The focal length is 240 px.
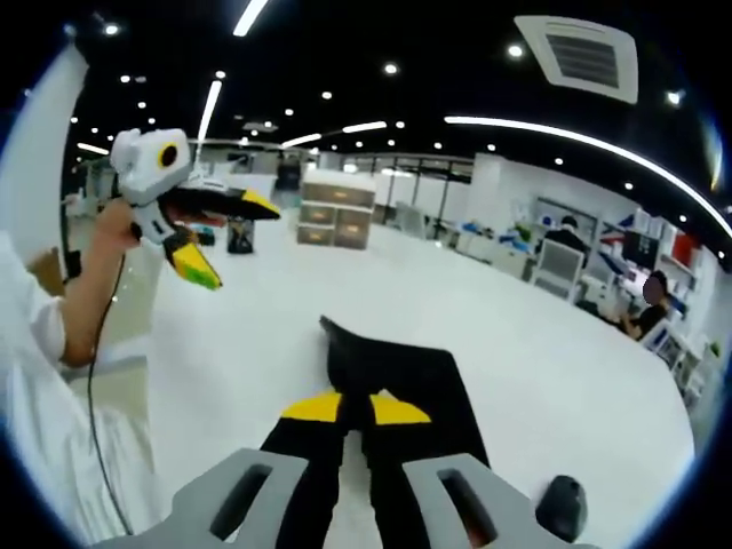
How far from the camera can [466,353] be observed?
33.7 cm

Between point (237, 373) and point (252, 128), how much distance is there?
6.872 meters

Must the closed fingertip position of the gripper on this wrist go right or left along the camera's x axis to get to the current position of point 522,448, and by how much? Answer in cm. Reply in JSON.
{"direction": "right", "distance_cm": 16.2}

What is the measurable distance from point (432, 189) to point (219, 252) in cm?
587.5

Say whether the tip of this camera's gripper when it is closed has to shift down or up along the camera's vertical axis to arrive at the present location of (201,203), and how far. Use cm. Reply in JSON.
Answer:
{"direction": "up", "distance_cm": 14.4}

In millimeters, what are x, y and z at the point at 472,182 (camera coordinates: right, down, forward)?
(2496, -2239, 4627)

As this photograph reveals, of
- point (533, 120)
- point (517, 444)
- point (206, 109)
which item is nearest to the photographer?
point (517, 444)

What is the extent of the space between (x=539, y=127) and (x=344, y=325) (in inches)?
146.72

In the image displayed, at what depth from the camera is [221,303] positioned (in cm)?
35.3

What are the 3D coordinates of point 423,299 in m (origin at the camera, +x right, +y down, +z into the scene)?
(0.137, 0.034, 0.510)

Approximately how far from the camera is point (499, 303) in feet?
1.834

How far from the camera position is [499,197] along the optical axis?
4315 mm

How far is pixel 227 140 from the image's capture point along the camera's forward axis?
5291mm

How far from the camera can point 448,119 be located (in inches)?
121.64

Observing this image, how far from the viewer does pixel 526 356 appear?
0.343 m

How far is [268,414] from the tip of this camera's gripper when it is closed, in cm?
13.6

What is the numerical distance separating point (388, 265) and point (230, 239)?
0.447m

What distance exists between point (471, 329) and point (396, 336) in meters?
0.162

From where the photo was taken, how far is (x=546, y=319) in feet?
1.666

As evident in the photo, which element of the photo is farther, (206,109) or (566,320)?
(206,109)

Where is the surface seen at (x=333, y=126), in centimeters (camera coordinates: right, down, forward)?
(-65.8, -384.3, 501.1)

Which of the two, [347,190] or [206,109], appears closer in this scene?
[347,190]

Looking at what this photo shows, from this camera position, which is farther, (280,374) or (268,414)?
(280,374)

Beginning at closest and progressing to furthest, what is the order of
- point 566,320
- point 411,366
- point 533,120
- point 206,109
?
point 411,366
point 566,320
point 533,120
point 206,109

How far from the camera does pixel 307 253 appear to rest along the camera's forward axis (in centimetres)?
67.5

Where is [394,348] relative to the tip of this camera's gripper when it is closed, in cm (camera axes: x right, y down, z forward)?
(3.5, 3.4, 19.4)

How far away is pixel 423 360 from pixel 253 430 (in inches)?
8.84
